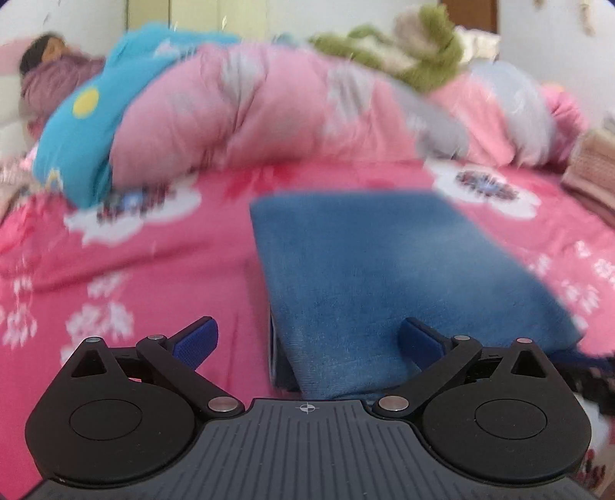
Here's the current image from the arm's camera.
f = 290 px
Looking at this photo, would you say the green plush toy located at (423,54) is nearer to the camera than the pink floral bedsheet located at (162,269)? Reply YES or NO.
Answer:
NO
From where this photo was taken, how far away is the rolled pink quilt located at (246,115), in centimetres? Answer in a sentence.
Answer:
The depth of the rolled pink quilt located at (246,115) is 37.9 cm.
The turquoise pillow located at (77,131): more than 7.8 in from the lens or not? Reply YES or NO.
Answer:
YES
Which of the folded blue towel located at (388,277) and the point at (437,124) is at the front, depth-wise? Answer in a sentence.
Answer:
Of the point at (437,124) and the folded blue towel located at (388,277), the one nearer the lens is the folded blue towel located at (388,277).
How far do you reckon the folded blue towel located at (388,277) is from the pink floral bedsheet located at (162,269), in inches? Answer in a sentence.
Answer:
Measured point to point, the folded blue towel located at (388,277) and the pink floral bedsheet located at (162,269) are 7.4 in apart.
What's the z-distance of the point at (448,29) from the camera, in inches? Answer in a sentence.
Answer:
The distance from the camera to the point at (448,29) is 12.5 in.
